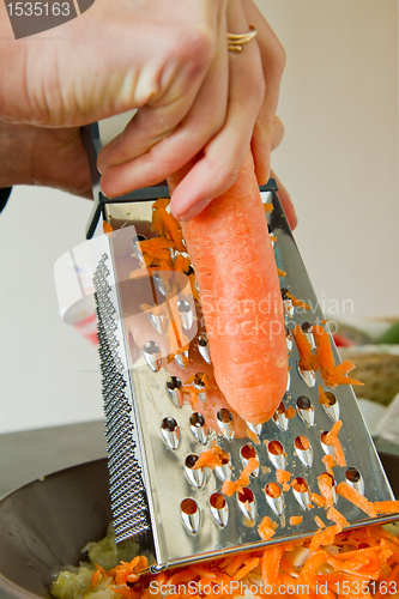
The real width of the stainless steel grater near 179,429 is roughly 11.6 centimetres.
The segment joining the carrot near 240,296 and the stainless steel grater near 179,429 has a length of 7.1 centimetres.
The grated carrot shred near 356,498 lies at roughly 30.0 centimetres from the camera.
